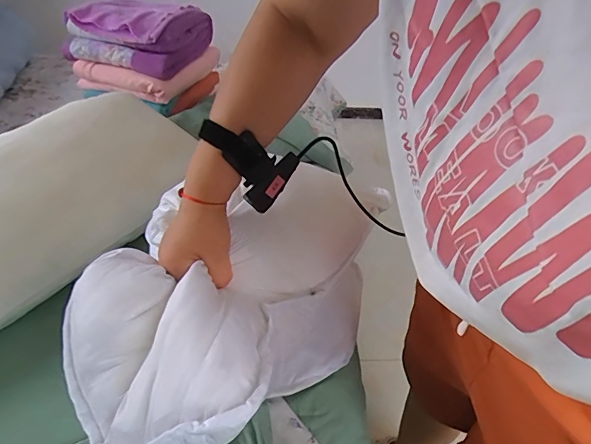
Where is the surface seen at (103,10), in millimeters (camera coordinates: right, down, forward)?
(-461, -506, 1015)

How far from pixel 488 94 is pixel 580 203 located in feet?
0.247

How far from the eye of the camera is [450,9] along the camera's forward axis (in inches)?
8.49

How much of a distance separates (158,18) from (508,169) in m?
1.082

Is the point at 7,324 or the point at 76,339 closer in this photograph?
the point at 76,339

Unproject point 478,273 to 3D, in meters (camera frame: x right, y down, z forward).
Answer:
(0.097, 0.027, 0.223)

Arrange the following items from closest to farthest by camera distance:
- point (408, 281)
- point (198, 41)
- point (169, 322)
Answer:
1. point (169, 322)
2. point (198, 41)
3. point (408, 281)

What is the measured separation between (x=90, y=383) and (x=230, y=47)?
1.222 m

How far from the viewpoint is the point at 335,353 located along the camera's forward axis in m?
0.661

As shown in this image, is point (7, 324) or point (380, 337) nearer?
point (7, 324)

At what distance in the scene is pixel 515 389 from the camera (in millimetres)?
390

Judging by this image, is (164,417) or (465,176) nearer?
(465,176)

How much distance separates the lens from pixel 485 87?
0.692 feet

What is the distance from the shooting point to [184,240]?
1.406ft

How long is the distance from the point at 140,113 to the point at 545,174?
833mm

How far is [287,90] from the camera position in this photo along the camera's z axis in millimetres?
401

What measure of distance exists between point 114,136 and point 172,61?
360 millimetres

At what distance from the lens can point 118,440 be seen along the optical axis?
1.134 feet

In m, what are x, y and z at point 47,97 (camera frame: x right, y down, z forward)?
(-0.723, -0.361, 1.234)

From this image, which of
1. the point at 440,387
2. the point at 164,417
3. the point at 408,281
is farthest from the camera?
the point at 408,281

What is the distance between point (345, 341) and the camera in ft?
2.246

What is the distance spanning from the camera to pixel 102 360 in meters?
0.376

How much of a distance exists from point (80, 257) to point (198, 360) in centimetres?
45.6
